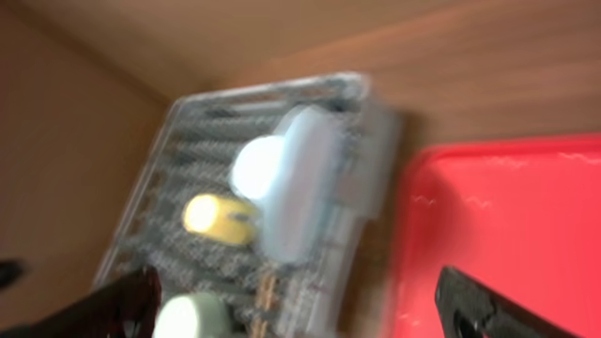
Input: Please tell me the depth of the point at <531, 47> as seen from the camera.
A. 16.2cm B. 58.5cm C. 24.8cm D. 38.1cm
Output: D
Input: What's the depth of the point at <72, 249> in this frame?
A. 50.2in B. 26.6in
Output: B
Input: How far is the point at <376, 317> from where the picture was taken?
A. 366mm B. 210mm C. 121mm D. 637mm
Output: A
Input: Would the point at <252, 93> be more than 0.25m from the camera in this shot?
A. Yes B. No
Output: A
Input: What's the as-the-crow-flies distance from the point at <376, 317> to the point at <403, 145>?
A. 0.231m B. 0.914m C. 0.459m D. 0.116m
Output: A
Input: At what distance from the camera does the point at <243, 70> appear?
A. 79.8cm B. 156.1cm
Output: A
